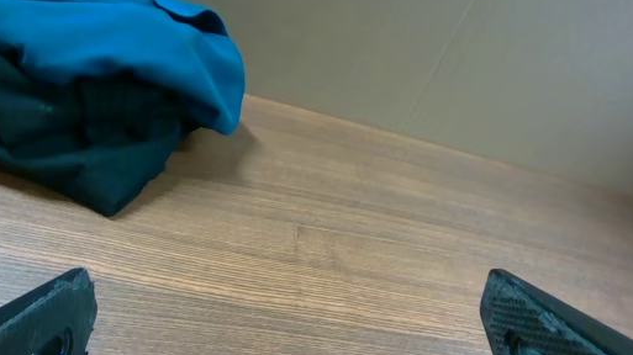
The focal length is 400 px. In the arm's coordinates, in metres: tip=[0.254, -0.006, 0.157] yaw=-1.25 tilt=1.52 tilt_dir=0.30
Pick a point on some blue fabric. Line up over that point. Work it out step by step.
Blue fabric: pixel (70, 15)
Where the gripper would land: below the picture
Error right in the picture ~ -0.173 m
Error up in the picture ~ 0.265 m
Picture right, in the arm's axes = (cos(yaw), sin(yaw)) = (cos(-1.25), sin(-1.25)) = (0.315, -0.949)
Picture up, in the arm's axes = (-sin(yaw), cos(yaw)) = (0.949, 0.315)
Move = error right * picture right + error up * picture up = -0.173 * (0.315, -0.949) + 0.265 * (0.949, 0.315) = (0.197, 0.248) m
New position = tip + move = (0.254, -0.006) + (0.197, 0.248) = (0.451, 0.242) m
Distance to move = sqrt(0.197**2 + 0.248**2) = 0.317 m
Lined up to begin with (within 0.02 m)? 0.317 >= 0.02, so no
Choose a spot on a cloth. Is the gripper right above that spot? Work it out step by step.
Cloth: pixel (84, 133)
Where the gripper would land: below the picture
Error right in the picture ~ -0.139 m
Error up in the picture ~ 0.222 m
Picture right, in the arm's axes = (cos(yaw), sin(yaw)) = (cos(-1.25), sin(-1.25)) = (0.315, -0.949)
Picture up, in the arm's axes = (-sin(yaw), cos(yaw)) = (0.949, 0.315)
Move = error right * picture right + error up * picture up = -0.139 * (0.315, -0.949) + 0.222 * (0.949, 0.315) = (0.167, 0.202) m
New position = tip + move = (0.254, -0.006) + (0.167, 0.202) = (0.421, 0.196) m
Distance to move = sqrt(0.167**2 + 0.202**2) = 0.262 m
Lined up (within 0.02 m)? 0.262 >= 0.02, so no
